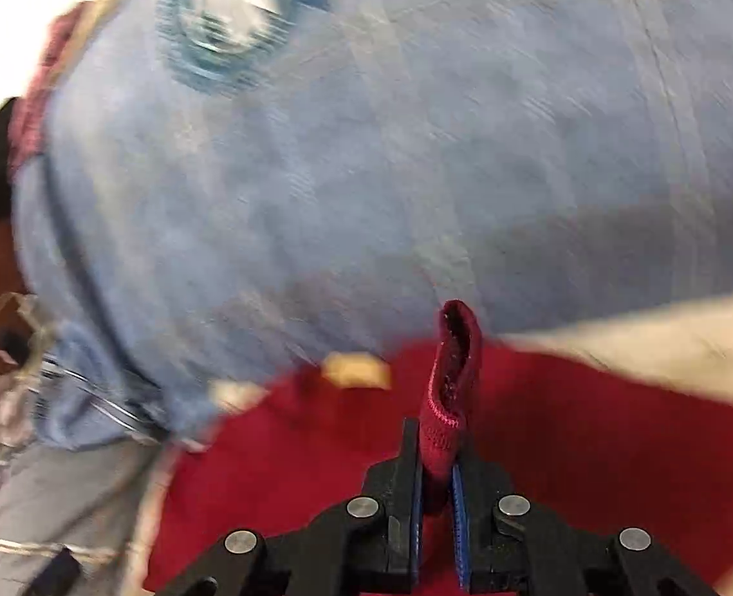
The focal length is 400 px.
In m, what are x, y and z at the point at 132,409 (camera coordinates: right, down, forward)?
(-0.297, 0.130, 0.419)

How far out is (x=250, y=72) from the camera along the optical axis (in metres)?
0.243

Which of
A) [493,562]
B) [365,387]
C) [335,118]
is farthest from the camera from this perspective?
[365,387]

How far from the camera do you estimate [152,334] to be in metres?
0.381

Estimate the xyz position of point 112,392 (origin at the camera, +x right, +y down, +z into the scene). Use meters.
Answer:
(-0.322, 0.108, 0.410)

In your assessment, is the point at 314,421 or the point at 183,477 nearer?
the point at 314,421

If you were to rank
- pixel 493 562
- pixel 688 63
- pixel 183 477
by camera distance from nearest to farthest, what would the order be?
pixel 493 562 → pixel 688 63 → pixel 183 477

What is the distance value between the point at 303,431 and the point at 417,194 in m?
0.184

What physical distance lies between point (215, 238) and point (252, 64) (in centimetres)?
13.8

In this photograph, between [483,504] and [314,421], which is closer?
[483,504]

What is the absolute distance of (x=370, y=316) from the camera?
11.18 inches

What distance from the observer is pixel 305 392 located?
30.8 centimetres

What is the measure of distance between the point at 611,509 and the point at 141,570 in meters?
0.415

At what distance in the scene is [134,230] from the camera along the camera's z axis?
34.2cm

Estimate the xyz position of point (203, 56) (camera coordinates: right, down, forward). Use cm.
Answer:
(-13.4, -18.7, 24.8)

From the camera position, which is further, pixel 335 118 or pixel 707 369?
pixel 335 118

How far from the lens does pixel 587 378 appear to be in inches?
7.77

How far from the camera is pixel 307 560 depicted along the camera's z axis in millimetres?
61

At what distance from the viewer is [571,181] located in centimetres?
19.9

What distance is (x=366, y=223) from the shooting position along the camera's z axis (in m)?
0.256

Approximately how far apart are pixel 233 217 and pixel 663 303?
0.315 metres

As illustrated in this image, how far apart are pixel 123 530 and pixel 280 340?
31.9cm

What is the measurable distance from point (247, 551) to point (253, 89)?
0.275 m
